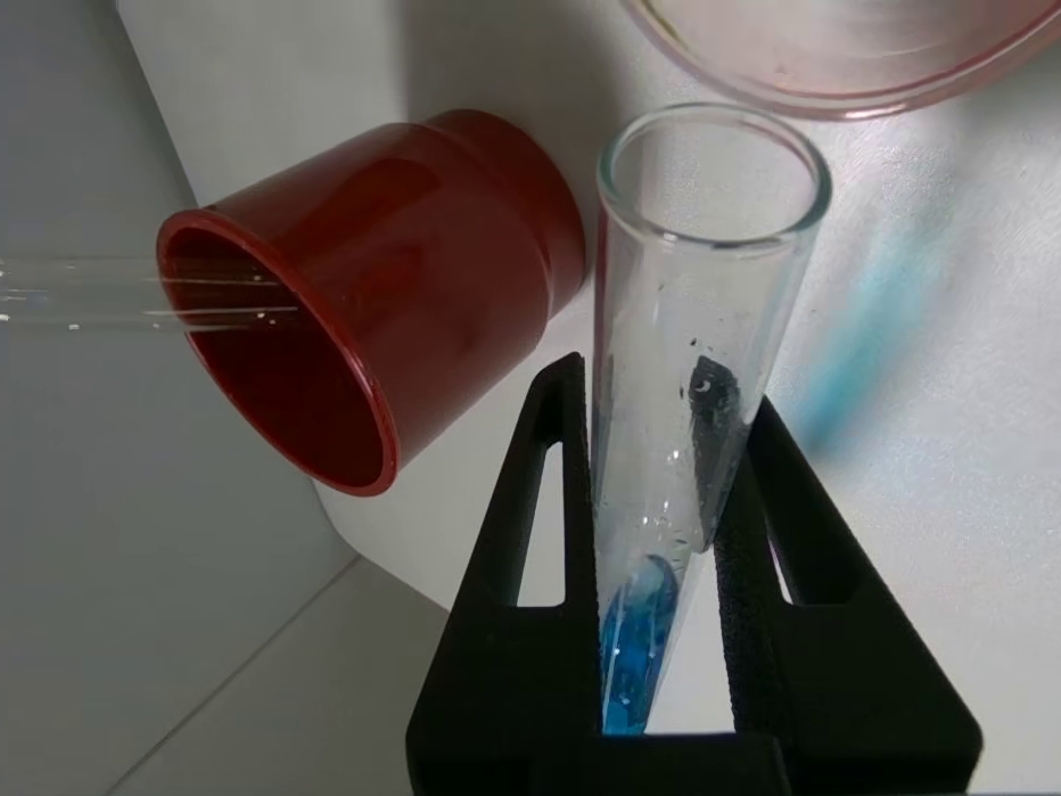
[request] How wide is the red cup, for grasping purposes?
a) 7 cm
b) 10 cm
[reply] a
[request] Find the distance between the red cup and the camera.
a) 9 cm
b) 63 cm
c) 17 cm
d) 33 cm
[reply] c
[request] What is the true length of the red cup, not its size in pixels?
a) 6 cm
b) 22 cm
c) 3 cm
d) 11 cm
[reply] d
